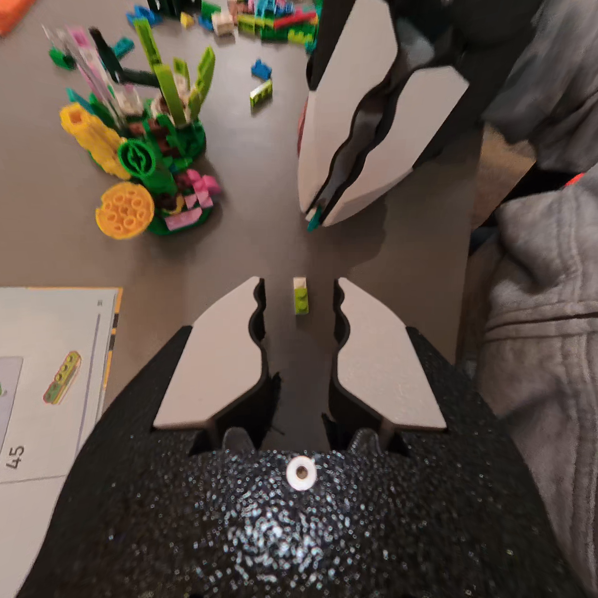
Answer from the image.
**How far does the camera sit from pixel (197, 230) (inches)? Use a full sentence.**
Pixel (197, 230) has a depth from the camera of 6.7 in.

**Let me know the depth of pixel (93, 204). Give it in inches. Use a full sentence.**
The distance between the lens and pixel (93, 204) is 6.5 in.

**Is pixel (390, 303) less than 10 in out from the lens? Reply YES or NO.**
YES

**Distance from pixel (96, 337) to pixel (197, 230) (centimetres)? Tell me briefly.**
Straight-line distance, pixel (197, 230) to pixel (96, 337): 8.7 cm.

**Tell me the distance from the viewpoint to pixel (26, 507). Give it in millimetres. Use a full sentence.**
The depth of pixel (26, 507) is 117 mm.

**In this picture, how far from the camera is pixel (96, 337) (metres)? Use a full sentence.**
Pixel (96, 337) is at a depth of 0.144 m.

